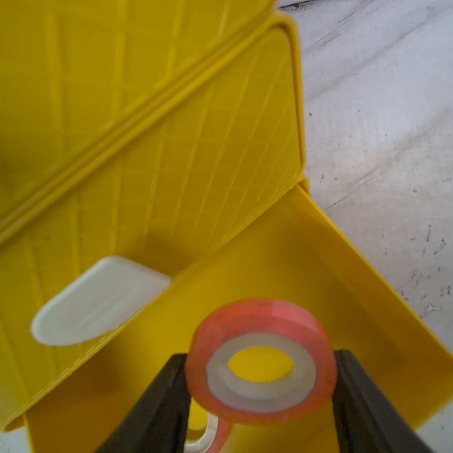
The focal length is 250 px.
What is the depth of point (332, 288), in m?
0.179
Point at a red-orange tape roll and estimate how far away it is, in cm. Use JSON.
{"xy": [271, 323], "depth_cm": 7.2}
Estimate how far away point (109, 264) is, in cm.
7.4
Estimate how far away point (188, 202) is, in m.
0.087
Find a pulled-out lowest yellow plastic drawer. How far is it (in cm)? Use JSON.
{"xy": [289, 258], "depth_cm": 19.2}
